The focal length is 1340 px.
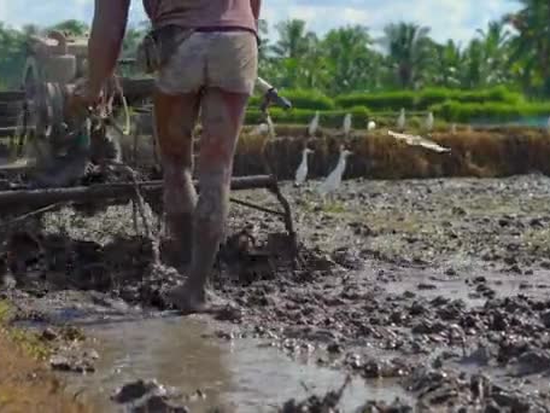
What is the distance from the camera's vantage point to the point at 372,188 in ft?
77.0

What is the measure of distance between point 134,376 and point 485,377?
137 centimetres

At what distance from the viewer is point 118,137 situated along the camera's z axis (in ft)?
32.2

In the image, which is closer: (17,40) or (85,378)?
(85,378)

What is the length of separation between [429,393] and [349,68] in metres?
65.2

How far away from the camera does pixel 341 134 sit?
28987mm

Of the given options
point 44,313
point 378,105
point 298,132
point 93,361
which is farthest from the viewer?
point 378,105

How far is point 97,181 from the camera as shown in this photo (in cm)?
884

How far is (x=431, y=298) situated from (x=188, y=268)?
1.35 m

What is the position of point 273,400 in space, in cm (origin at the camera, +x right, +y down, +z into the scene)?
(-1, 68, 472)

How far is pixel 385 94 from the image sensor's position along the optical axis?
5035 centimetres

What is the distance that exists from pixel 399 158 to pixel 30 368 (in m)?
23.3

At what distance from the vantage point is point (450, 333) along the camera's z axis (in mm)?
5902

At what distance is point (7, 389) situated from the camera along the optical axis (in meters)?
4.54

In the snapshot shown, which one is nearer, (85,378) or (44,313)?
(85,378)

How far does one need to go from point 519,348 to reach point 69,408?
6.28ft

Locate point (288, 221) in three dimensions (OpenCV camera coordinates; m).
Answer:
(0.09, 0.10, 8.53)

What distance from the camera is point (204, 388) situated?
16.3 ft

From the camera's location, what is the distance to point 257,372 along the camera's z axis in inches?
205

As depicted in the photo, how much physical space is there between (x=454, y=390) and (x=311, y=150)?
75.5ft

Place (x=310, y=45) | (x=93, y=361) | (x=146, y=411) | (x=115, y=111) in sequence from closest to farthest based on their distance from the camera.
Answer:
1. (x=146, y=411)
2. (x=93, y=361)
3. (x=115, y=111)
4. (x=310, y=45)

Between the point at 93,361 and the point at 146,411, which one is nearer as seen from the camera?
the point at 146,411

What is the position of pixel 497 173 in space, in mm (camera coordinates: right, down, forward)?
(4778, -712, 28843)
